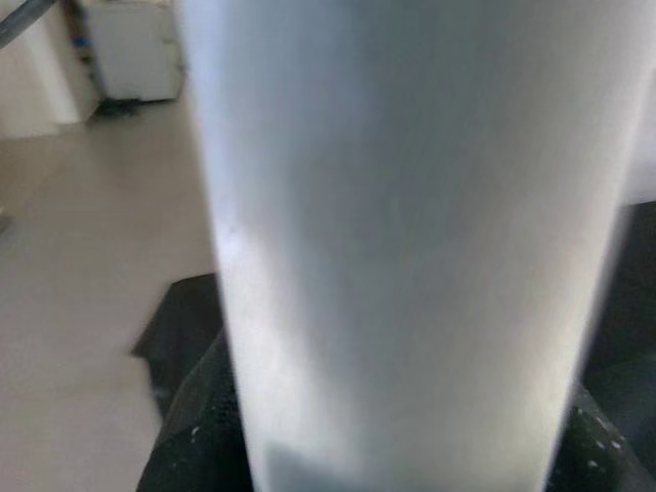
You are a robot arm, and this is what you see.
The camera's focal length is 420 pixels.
Point (473, 138) appears at a camera distance of 45 millimeters.
The distance from the camera to point (230, 417) is 63 millimeters.
The distance between the lens and point (171, 438) is 60 millimeters.
Measured from the camera, point (551, 82) is 44 millimeters away.
Measured point to point, point (453, 431) and point (230, 417) are 33 millimeters apart.
Taking depth into account, point (498, 306) and point (551, 82) are 27 millimeters apart.
